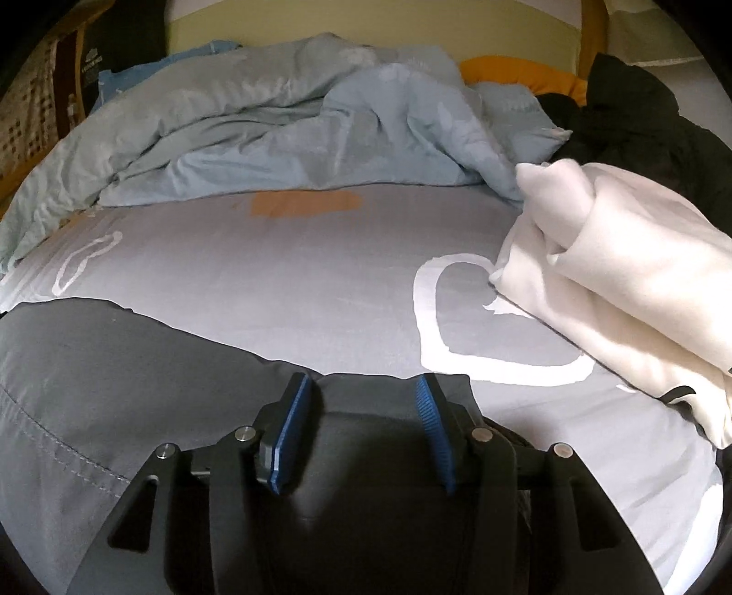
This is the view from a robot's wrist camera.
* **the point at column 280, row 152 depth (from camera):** 295 millimetres
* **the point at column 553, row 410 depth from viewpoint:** 113 millimetres
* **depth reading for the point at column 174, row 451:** 66 millimetres
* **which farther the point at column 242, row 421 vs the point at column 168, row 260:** The point at column 168, row 260
